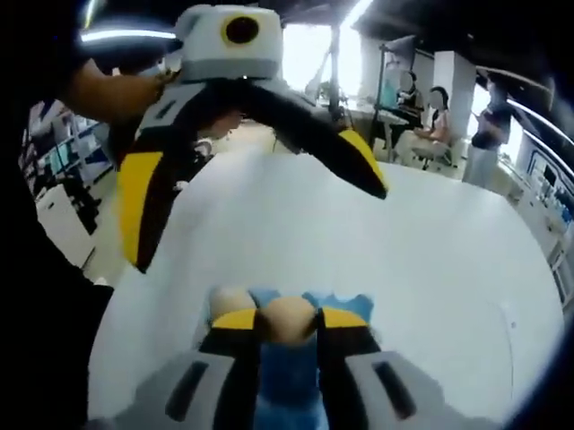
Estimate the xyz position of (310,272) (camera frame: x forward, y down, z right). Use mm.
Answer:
(198, 56, 23)

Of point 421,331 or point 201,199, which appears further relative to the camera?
point 201,199

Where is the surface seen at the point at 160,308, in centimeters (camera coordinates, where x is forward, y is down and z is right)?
(15.1, 9.4, -13.7)

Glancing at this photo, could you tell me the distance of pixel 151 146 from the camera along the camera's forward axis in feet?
0.207

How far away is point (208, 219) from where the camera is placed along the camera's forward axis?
0.264 metres

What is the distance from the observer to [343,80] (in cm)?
235.5

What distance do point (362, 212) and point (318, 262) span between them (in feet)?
0.407

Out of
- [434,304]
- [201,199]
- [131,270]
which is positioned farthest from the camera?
[201,199]

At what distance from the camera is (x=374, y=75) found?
83.65 inches

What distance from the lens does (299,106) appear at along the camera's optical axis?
0.109 meters

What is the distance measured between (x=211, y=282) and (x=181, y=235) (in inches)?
3.85

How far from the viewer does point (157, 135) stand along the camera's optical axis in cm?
6.7

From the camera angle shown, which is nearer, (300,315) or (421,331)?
(300,315)

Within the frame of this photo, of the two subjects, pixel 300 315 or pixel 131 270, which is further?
pixel 131 270

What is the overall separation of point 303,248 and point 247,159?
0.301 m

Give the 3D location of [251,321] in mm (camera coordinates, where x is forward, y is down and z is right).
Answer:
(92, 55, -21)

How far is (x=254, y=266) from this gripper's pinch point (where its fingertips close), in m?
0.091

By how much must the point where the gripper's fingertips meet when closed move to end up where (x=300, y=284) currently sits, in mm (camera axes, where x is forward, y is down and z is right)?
(59, 10, 1)

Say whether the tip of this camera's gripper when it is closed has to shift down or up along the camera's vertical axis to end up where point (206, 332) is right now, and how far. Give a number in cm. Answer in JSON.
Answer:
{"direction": "down", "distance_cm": 3.2}

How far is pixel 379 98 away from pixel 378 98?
0.016 m

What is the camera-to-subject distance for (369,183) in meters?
0.104

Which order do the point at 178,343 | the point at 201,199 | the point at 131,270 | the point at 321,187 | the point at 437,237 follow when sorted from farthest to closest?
the point at 321,187 > the point at 201,199 > the point at 437,237 > the point at 131,270 > the point at 178,343

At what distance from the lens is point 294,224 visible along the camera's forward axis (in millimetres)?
258

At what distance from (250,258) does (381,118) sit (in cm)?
185.7

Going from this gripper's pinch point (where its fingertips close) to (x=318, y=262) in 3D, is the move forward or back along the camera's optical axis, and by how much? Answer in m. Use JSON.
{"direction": "forward", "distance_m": 0.081}

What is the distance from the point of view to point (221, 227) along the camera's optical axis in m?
0.249

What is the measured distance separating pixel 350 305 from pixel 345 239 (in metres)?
0.104
